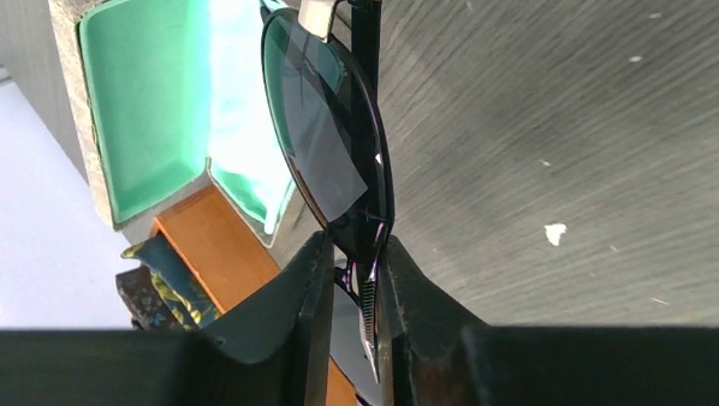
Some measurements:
In this picture, how far from the camera is pixel (35, 314)? No need to be exact.
About 0.66 meters.
Distance of pixel (470, 103) from the lens? No need to be exact.
About 0.18 meters.
closer to camera: the black-framed sunglasses located at (328, 136) or pixel (688, 269)?
The black-framed sunglasses located at (328, 136).
